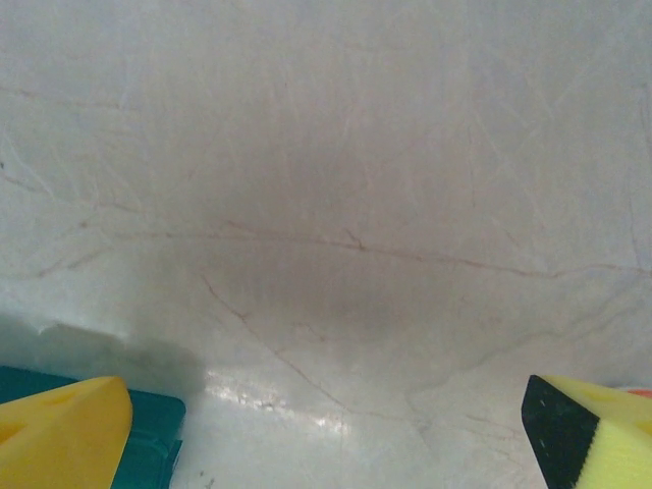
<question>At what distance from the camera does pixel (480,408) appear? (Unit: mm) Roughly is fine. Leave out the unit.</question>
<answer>125</answer>
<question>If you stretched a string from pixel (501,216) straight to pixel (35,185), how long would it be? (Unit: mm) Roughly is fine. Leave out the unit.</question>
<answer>129</answer>
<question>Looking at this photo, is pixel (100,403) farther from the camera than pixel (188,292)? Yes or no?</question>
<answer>No.</answer>
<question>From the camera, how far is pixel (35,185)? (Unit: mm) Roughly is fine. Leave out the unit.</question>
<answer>105</answer>
